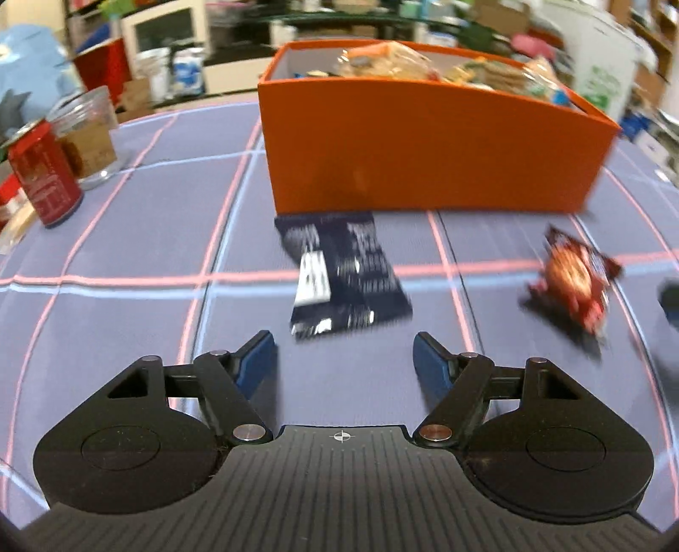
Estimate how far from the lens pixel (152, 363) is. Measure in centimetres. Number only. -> 8.3
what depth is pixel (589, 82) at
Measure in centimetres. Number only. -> 114.7
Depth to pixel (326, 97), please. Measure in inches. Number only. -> 6.2
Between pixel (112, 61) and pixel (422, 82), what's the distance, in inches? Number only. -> 69.8
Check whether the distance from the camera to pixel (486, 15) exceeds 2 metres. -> No.
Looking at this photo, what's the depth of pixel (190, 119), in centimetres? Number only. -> 37.0
